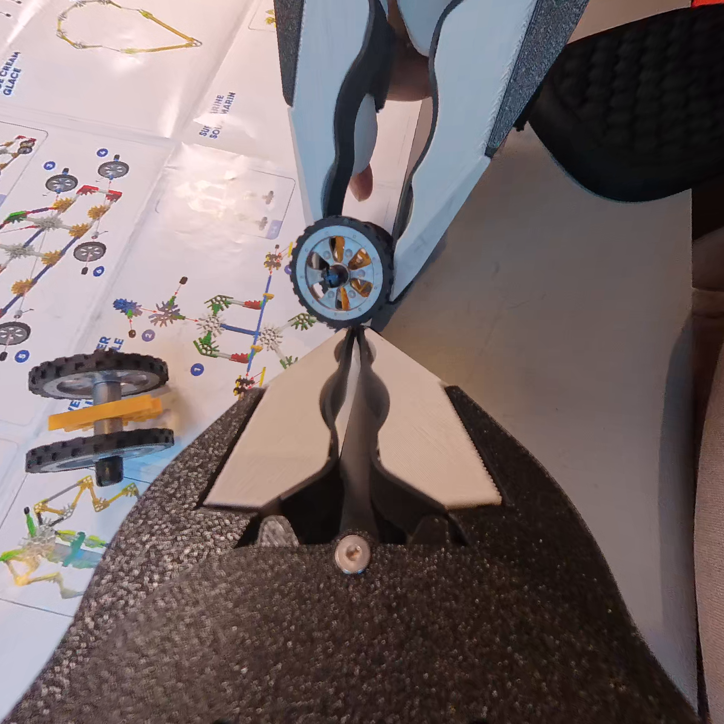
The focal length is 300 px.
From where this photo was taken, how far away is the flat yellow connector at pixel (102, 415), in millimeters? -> 124
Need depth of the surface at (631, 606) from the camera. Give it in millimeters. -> 135
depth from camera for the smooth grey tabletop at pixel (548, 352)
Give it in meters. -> 0.167
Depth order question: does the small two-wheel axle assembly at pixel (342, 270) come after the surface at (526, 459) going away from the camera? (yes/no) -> yes
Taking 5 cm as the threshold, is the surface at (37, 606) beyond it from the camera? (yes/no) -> yes
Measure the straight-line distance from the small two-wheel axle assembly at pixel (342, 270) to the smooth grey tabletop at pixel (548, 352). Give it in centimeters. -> 12.3
